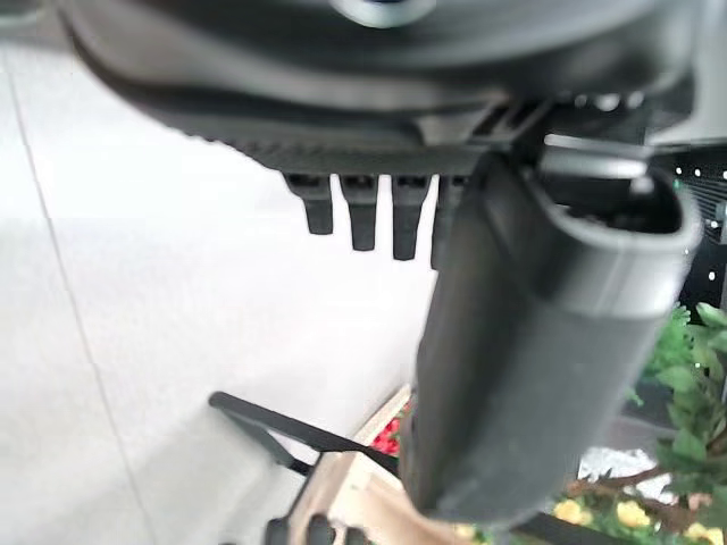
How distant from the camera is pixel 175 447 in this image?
2.149 feet

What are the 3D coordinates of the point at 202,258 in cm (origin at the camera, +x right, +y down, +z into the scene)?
(-35.5, -5.3, 68.0)

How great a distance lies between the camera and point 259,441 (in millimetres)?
815

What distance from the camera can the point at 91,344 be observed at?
0.532m

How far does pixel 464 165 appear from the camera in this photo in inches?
2.81

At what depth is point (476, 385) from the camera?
6.6cm

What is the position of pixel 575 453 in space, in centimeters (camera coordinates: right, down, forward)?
(3.9, 3.4, 6.9)

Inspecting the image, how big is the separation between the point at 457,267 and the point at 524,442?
1.47 inches

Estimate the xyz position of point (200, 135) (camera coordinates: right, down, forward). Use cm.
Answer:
(-3.4, -2.8, 6.4)

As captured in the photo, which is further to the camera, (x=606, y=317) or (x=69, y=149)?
(x=69, y=149)

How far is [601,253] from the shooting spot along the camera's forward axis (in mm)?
48

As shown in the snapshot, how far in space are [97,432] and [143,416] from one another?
69 millimetres

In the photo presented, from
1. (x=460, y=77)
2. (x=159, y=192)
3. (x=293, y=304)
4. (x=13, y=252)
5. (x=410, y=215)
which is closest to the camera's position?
(x=460, y=77)

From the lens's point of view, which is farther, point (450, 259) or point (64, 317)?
point (64, 317)

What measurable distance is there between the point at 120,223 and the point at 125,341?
19.6 centimetres

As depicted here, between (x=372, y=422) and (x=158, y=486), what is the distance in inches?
28.94

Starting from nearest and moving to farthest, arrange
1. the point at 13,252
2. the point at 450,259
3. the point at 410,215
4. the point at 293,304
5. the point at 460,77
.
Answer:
the point at 460,77 < the point at 450,259 < the point at 410,215 < the point at 13,252 < the point at 293,304

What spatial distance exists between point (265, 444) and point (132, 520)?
279 millimetres

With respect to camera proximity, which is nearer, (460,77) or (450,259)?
(460,77)

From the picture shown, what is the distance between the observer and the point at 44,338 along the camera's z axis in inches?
19.02

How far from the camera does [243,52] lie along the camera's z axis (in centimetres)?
4.8

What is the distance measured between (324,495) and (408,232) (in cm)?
44.1

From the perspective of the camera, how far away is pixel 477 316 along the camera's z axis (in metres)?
0.062
